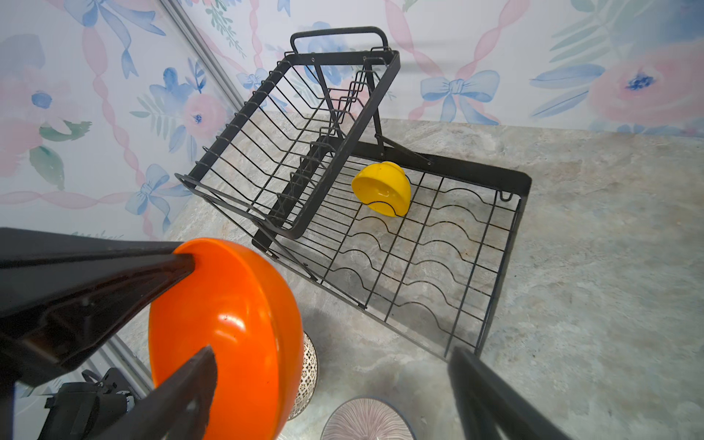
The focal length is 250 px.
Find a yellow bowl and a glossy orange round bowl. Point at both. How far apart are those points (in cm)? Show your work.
Yellow bowl: at (392, 187), depth ≈ 39.4 cm
Glossy orange round bowl: at (231, 309), depth ≈ 16.3 cm
Offset in the image plane ≈ 19.3 cm
Depth offset = 39.4 − 16.3 = 23.1 cm
Straight-line distance = √(offset in the image plane² + depth offset²) = √(19.3² + 23.1²) = 30.1 cm
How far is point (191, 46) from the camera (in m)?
0.707
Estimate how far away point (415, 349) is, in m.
0.372
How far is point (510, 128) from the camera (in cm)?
49.4
